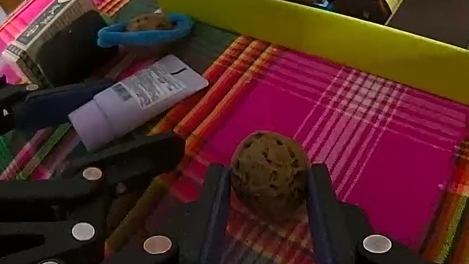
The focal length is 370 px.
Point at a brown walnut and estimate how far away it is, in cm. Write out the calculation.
Position in the image: (269, 185)
Edges: (256, 213), (283, 136)
Size in pixels = √((283 - 256)² + (213 - 136)²) = 82 px
Real size ≈ 2.7 cm
Depth = focal length · real size / size in pixels = 370 · 2.7 / 82 = 12.2 cm
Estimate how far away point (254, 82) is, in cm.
17.9
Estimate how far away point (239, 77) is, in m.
0.183
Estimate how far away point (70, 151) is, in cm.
17.6
